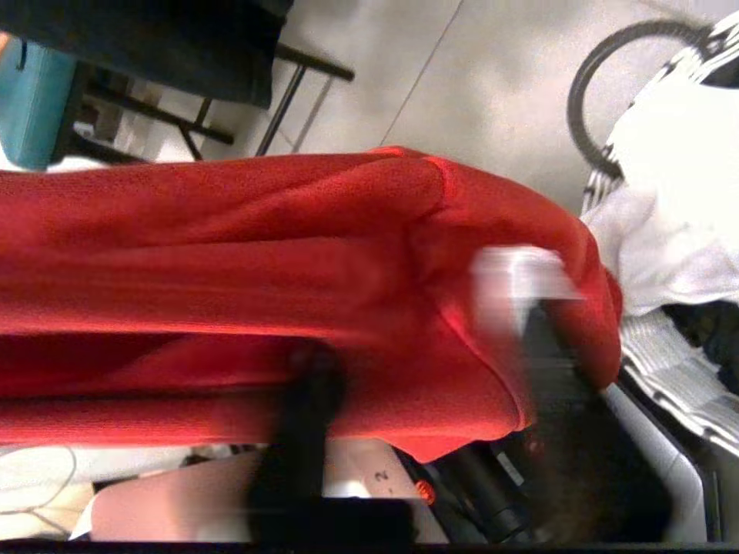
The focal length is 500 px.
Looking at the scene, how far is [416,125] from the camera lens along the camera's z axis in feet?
3.359

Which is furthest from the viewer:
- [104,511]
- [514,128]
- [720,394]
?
[514,128]

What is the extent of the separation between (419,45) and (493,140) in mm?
306

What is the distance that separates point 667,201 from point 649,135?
6.2cm

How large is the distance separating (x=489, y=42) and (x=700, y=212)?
66.3cm

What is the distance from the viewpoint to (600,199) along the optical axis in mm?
447

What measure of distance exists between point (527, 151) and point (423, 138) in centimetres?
24.5

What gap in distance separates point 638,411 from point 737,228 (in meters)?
0.205

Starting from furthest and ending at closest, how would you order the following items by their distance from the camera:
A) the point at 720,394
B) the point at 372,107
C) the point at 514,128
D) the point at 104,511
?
1. the point at 372,107
2. the point at 514,128
3. the point at 720,394
4. the point at 104,511

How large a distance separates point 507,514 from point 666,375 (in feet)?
0.652

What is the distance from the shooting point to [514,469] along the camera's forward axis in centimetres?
56.2

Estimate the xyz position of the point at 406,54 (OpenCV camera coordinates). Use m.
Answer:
(0.081, -0.476, 1.059)

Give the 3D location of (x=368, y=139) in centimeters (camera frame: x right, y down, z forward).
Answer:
(-0.2, -31.2, 113.2)

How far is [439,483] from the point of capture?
0.448m

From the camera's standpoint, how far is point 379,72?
1.121 metres

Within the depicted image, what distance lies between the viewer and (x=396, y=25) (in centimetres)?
109.1

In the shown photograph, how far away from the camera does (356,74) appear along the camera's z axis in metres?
1.176

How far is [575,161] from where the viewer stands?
2.537ft

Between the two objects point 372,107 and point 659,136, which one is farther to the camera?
point 372,107

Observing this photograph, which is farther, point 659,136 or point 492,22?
point 492,22

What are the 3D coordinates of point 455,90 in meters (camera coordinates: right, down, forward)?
(0.167, -0.361, 0.957)

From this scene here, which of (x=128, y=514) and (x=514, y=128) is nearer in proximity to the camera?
(x=128, y=514)

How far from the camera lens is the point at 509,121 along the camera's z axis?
2.834 feet
